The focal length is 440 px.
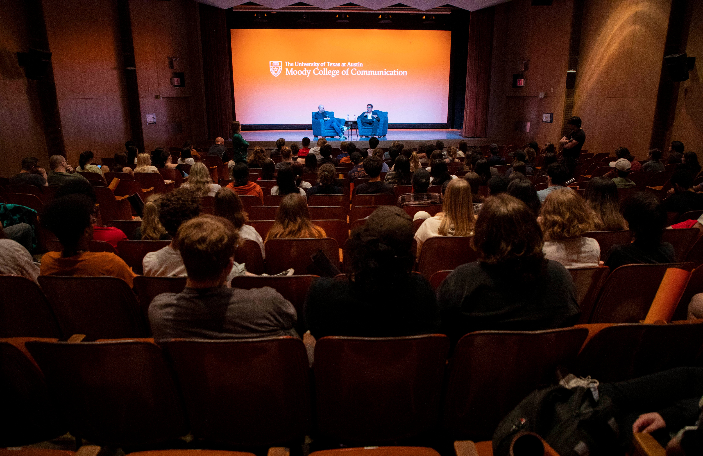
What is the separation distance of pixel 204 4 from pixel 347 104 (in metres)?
5.14

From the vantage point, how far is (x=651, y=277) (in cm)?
230

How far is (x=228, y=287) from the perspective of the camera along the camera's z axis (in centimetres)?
178

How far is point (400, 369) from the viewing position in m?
1.50

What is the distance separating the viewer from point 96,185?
5.68 meters

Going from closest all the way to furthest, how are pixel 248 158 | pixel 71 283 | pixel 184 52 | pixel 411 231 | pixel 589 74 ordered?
pixel 411 231, pixel 71 283, pixel 248 158, pixel 589 74, pixel 184 52

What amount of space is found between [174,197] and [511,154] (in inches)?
310

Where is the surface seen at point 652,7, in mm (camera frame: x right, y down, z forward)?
(5914, -4333, 8602)

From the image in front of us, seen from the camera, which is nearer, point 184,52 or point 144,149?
point 144,149

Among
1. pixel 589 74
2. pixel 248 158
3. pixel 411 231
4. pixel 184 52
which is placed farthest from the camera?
pixel 184 52

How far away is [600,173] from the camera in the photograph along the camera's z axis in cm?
665

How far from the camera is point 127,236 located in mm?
3652

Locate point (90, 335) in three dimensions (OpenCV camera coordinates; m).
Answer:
(-1.36, 0.56, 2.28)

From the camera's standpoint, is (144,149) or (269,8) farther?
(269,8)

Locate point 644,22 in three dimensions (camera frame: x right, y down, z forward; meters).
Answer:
(5.92, -4.14, 8.83)

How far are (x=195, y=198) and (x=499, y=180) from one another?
8.41 ft

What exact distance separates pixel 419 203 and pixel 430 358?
9.05 feet

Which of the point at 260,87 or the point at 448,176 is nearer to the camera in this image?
the point at 448,176

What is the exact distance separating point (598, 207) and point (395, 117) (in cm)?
1232

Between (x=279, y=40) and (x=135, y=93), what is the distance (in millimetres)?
5194

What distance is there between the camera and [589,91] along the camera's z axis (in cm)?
1069

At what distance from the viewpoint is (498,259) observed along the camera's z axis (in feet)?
5.65

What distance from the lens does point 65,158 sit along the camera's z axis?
836 centimetres
